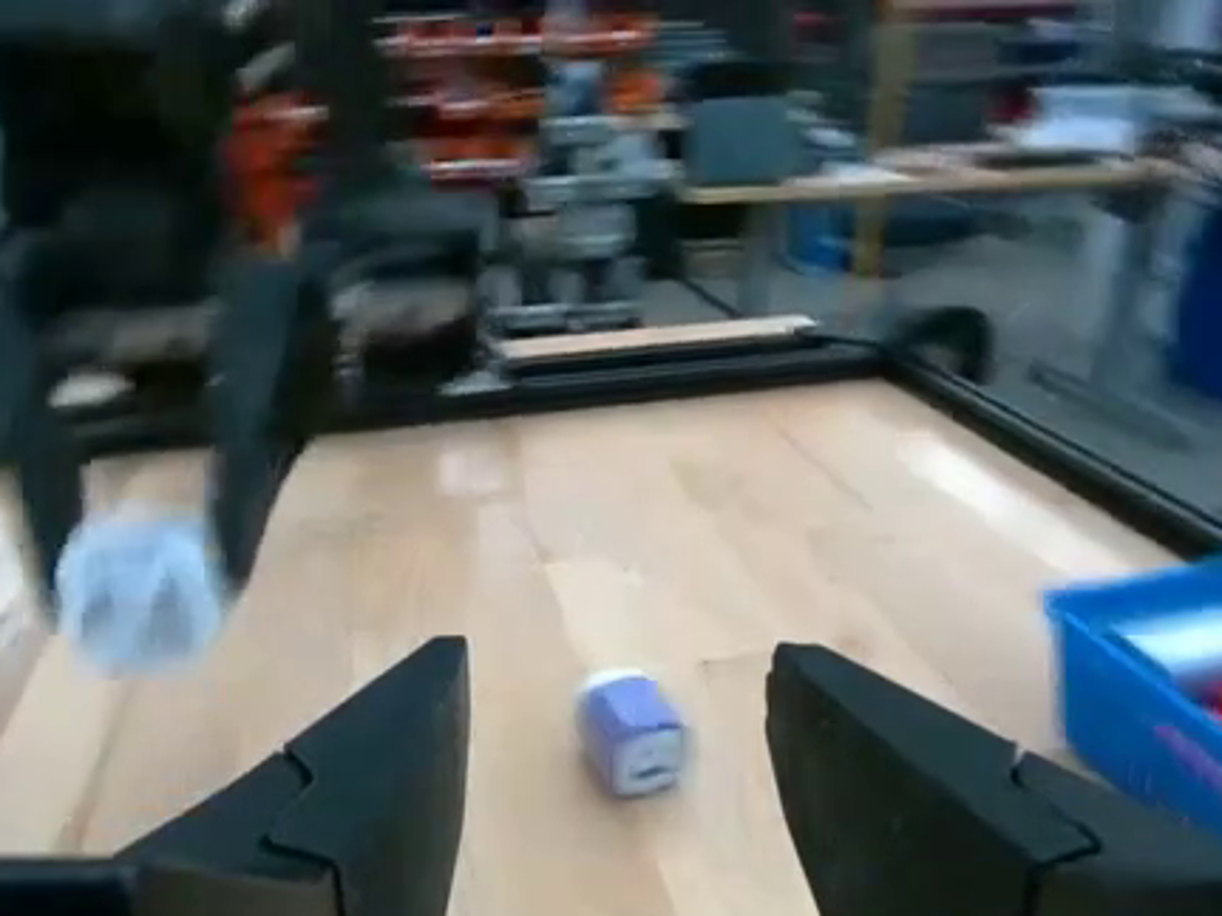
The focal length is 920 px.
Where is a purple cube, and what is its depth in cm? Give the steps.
Location: (628, 730)
Edges: (625, 672), (639, 799)
Span in the image = sqrt((639 - 625)^2 + (799 - 672)^2) = 128 px
Actual span: about 4.4 cm
Depth = focal length * actual span / span in the image = 920 * 4.4 / 128 = 31.6 cm
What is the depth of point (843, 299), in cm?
329.4
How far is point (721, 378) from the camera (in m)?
0.68
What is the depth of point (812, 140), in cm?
259.0
